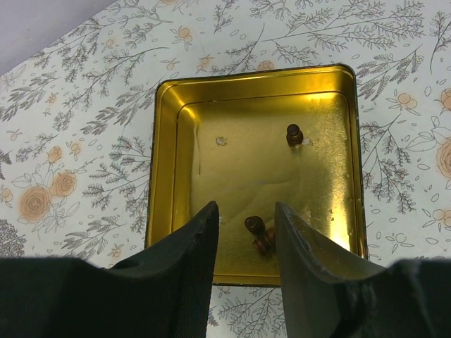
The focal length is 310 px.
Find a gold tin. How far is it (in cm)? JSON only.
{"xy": [226, 161], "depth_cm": 29.5}
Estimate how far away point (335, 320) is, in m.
0.054
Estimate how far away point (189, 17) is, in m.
0.341
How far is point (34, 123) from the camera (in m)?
0.355
